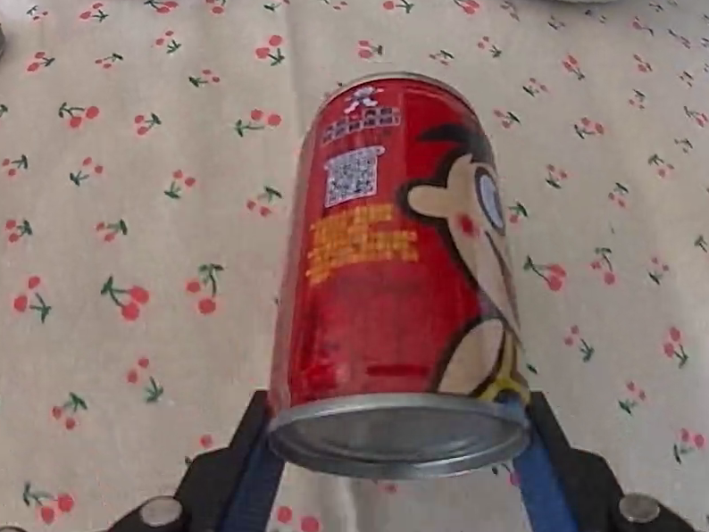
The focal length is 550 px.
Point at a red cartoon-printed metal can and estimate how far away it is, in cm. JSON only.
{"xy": [398, 377], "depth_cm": 8.3}
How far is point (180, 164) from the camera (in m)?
0.192
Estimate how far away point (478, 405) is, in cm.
8.5
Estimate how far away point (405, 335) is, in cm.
8.6
